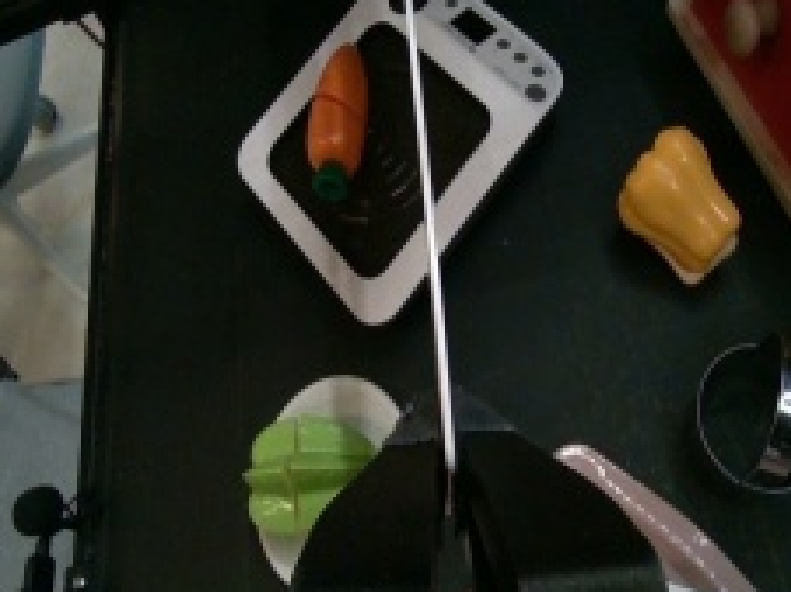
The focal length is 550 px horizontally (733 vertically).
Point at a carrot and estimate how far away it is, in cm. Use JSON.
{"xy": [344, 110], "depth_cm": 40.3}
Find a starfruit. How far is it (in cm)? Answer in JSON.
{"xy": [320, 478], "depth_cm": 31.4}
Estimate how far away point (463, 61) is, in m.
0.422
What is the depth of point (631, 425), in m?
0.328
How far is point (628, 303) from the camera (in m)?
0.353
